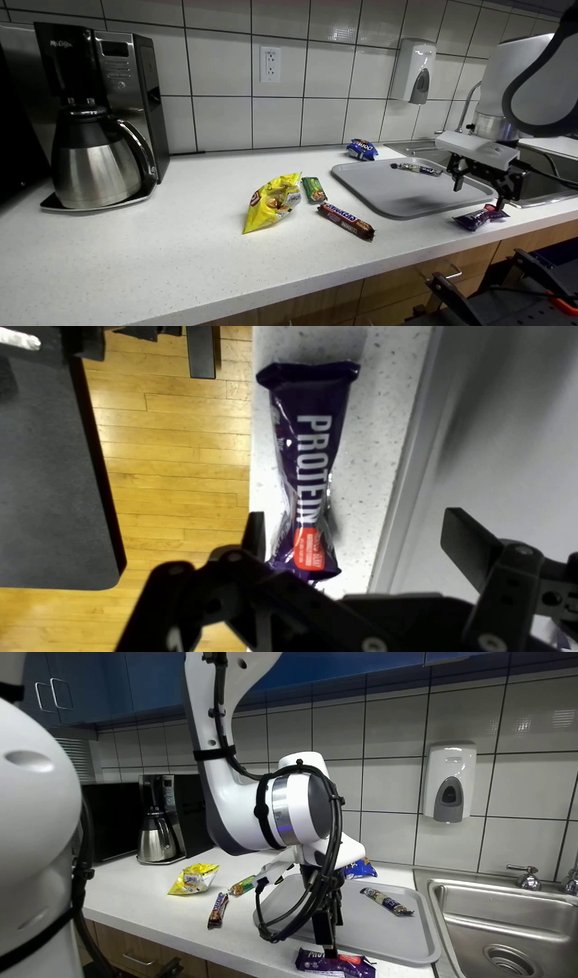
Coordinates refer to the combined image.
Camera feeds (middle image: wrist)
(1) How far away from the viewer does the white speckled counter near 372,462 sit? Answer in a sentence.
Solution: From the look of it, the white speckled counter near 372,462 is 19.6 cm from the camera.
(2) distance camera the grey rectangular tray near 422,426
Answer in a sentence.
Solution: Measured from the camera, the grey rectangular tray near 422,426 is 17.9 cm away.
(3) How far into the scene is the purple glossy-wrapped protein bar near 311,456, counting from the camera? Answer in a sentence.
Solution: The distance between the lens and the purple glossy-wrapped protein bar near 311,456 is 16.4 cm.
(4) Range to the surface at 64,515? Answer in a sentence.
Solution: The surface at 64,515 sits 22.7 cm from the camera.
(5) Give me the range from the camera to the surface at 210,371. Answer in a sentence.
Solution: The surface at 210,371 lies at roughly 94.5 cm from the camera.
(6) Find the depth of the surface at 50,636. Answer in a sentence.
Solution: The depth of the surface at 50,636 is 163.4 cm.
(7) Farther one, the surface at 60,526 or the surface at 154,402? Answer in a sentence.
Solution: In terms of distance to the camera, between the surface at 60,526 and the surface at 154,402 the larger belongs to the surface at 154,402.
